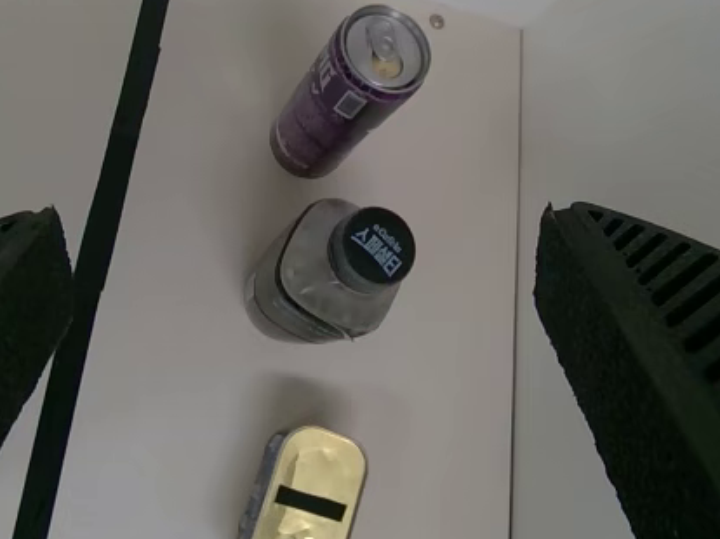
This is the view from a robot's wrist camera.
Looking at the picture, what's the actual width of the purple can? 5.2 centimeters
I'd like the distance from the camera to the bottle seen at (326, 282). 33.9 centimeters
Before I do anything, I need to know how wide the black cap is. 3.8 centimeters
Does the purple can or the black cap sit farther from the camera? The purple can
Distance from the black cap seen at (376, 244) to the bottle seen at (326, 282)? 3.5 centimeters
